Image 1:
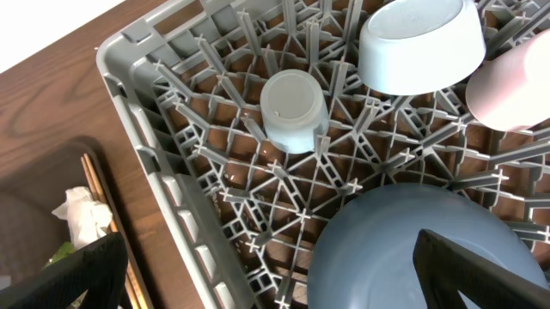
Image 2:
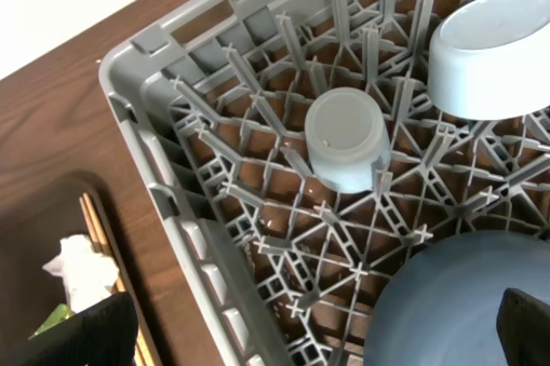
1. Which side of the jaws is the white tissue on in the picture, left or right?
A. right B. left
B
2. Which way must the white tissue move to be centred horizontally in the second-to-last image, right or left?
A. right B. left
A
